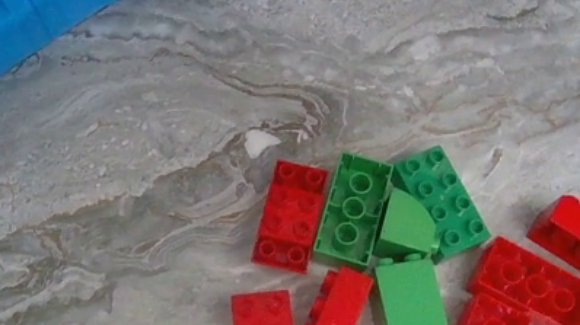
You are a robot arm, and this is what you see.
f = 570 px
Teleop here, how wide is the green brick at (360, 187) so I can set the jaws? Answer in a sentence. Answer: The width of the green brick at (360, 187) is 3.3 centimeters.
If I drew a straight line from the red lego at (571, 230) to the green brick at (360, 187), how long would it be? Answer in a sentence. Answer: From the red lego at (571, 230) to the green brick at (360, 187) it is 12.1 centimeters.
